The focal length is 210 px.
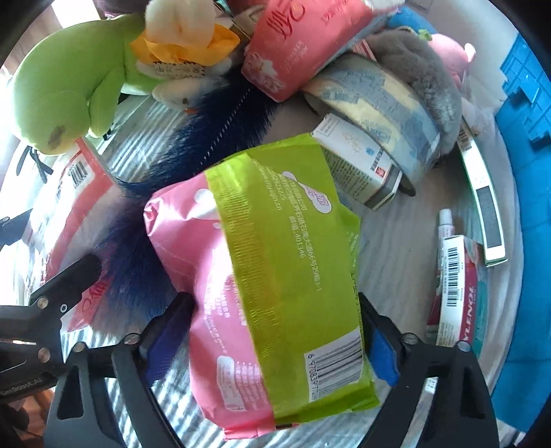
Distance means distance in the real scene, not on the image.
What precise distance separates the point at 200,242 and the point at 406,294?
0.118 meters

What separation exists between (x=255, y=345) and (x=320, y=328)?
0.024 metres

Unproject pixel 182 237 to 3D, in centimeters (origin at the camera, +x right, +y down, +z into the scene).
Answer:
(-3.5, 0.1, 7.7)

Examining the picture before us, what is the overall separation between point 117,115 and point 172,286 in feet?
0.573

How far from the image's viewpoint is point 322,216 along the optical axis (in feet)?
0.251

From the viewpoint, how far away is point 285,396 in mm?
65

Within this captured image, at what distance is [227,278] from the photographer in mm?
68

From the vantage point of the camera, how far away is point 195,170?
0.406ft

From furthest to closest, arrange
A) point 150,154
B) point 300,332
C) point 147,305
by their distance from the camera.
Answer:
point 150,154 > point 147,305 > point 300,332

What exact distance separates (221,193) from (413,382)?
91 mm

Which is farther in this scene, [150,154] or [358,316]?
[150,154]

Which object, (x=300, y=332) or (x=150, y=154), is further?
(x=150, y=154)

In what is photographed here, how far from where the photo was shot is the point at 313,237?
73mm

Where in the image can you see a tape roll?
[382, 110]

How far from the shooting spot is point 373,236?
0.116m

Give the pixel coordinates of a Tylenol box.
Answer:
(458, 299)

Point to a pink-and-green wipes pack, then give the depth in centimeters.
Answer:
(275, 275), 6.7 centimeters

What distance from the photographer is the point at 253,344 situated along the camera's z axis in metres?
0.065

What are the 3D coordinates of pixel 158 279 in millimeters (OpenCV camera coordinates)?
(-64, 25, 106)

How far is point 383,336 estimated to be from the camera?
6.6 cm
